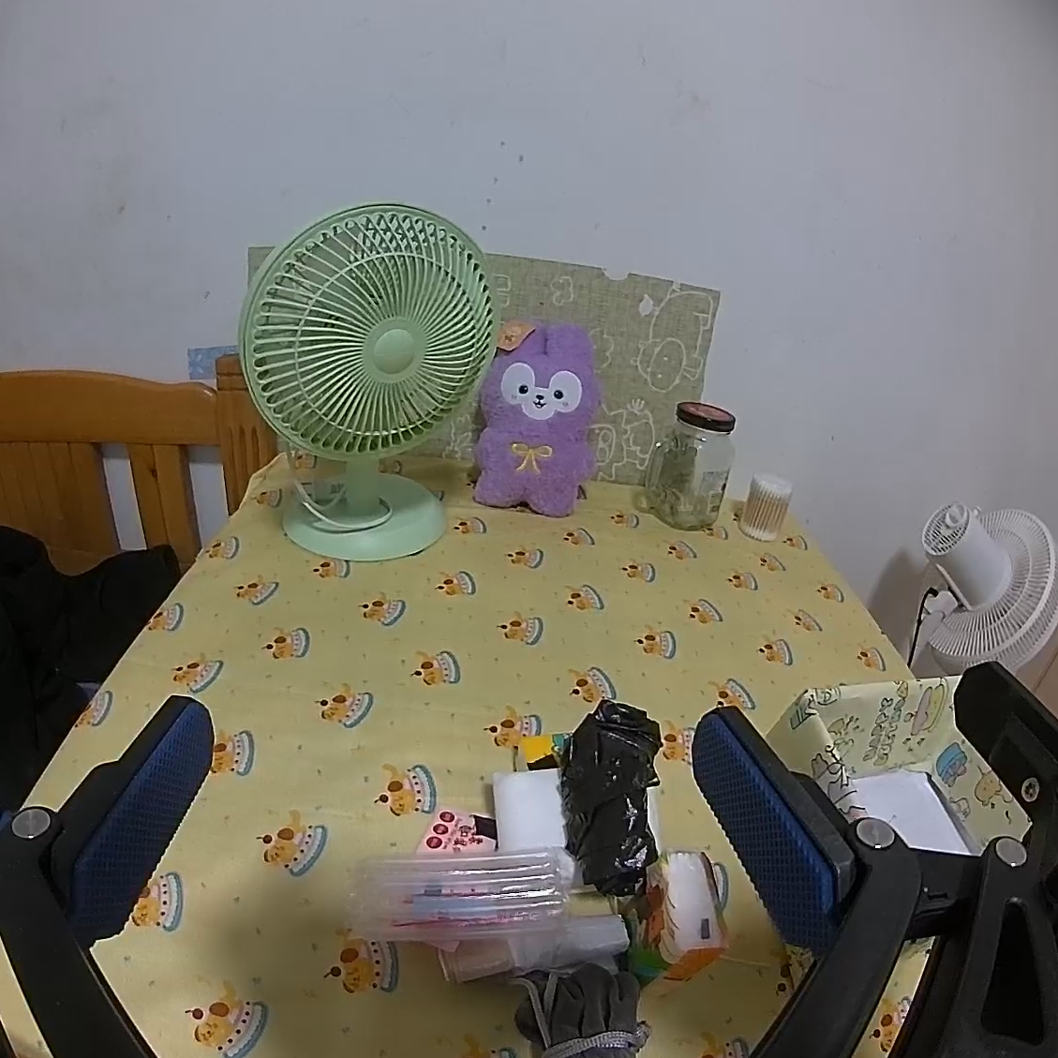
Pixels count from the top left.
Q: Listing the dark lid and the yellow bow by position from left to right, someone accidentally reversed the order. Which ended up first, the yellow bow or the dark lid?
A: the dark lid
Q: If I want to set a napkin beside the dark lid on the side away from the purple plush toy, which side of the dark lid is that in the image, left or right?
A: right
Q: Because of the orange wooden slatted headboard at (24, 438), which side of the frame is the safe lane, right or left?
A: right
